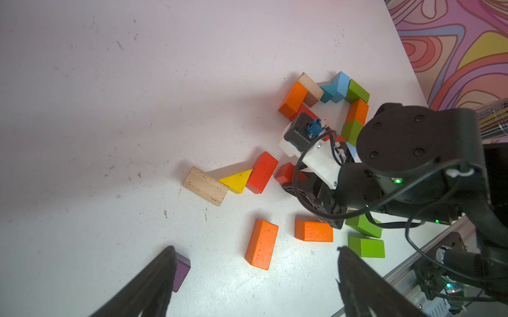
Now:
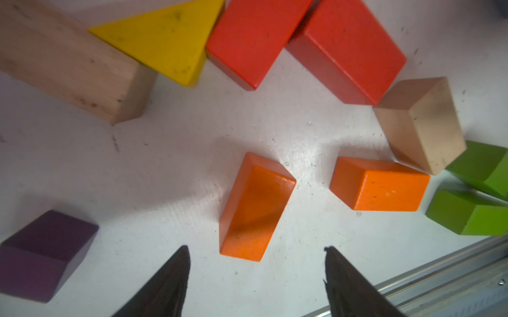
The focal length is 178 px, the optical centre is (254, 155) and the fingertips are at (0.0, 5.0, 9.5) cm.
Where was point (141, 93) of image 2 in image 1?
[224, 196]
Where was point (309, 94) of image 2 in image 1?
[278, 194]
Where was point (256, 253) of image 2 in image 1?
[266, 264]
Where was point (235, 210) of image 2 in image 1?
[256, 242]
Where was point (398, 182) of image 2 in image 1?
[319, 226]
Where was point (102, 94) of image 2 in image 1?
[218, 196]
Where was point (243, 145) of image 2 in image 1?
[254, 216]
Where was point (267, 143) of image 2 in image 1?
[264, 214]
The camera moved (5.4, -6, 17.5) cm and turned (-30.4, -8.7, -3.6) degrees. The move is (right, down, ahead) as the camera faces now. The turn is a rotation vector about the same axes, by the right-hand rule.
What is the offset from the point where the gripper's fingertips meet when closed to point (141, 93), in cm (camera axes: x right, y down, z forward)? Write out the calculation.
Match in image 1: (224, 196)
Lens distortion: small
Without the rotation = (224, 196) rotated by (30.4, 8.7, 3.6) degrees = (252, 98)
Shift in x = 252 - 141 = 111 px
Pixels from centre = 252 - 254 = -2 px
Depth = (focal length · move right - pixels from centre · move ahead) / shift = (178 · 5.4 - (-2) · 17.5) / 111 = (961.2 - (-35)) / 111 = 996.2 / 111 = 9.0 cm
Right of the camera ≈ -5.7 cm
Down from the camera ≈ -2.9 cm
Offset = (right, down, depth) - fingertips = (-5.7, -2.9, 9.0) - (0.0, 5.0, 9.5) = (-5.7, -7.9, -0.5) cm
Would closing now pinch that exact spot? no
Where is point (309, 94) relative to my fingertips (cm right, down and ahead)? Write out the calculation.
Match in image 1: (278, 194)
Lens distortion: small
Without the rotation = (278, 194) rotated by (30.4, 8.7, 3.6) degrees = (308, 99)
Shift in y = 99 - 94 = 5 px, too small to triangulate
Depth by eye ≈ 12.2 cm
Right of the camera ≈ 3.8 cm
Down from the camera ≈ -3.9 cm
Offset = (right, down, depth) - fingertips = (3.8, -3.9, 12.2) - (0.0, 5.0, 9.5) = (3.8, -8.9, 2.7) cm
Would closing now pinch that exact spot? no
